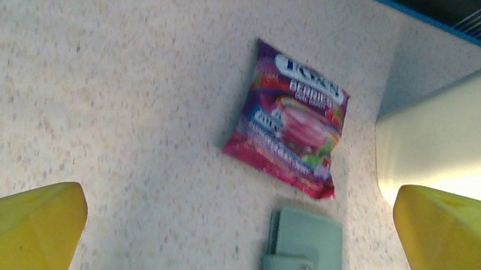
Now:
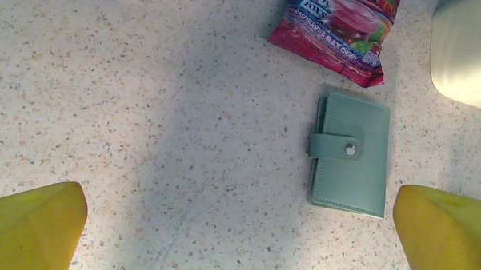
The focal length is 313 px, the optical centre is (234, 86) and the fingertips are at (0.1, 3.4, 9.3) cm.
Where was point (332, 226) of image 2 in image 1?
out of view
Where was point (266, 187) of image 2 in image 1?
out of view
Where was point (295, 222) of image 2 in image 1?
out of view
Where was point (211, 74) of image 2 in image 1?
[160, 188]
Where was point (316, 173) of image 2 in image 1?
out of view
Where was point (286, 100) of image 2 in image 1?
[237, 215]
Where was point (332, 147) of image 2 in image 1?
out of view
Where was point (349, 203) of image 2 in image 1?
out of view
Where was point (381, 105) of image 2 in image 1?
[333, 220]
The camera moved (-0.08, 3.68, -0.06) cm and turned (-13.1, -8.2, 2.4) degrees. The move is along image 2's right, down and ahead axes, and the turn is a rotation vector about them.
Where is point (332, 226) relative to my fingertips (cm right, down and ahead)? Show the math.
Match in image 1: out of view, so can't triangulate
Depth by eye ~ 28.6 cm
Right of the camera ~ 9.1 cm
Down from the camera ~ 12.9 cm
From the fingertips = (right, down, depth) - fingertips = (9.1, 12.9, 28.6) - (0.1, 3.4, 9.3) = (9.0, 9.5, 19.3) cm
Would the fingertips close on that exact spot? no
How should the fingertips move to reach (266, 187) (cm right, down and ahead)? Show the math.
Match in image 1: out of view, so can't triangulate
Depth by eye ~ 27.7 cm
Right of the camera = (x - centre x) * depth / focal length = (266 - 234) * 27.7 / 313 = 2.8 cm
Down from the camera = (y - centre y) * depth / focal length = (187 - 86) * 27.7 / 313 = 8.9 cm
From the fingertips = (right, down, depth) - fingertips = (2.8, 8.9, 27.7) - (0.1, 3.4, 9.3) = (2.7, 5.5, 18.4) cm
Would the fingertips close on that exact spot? no
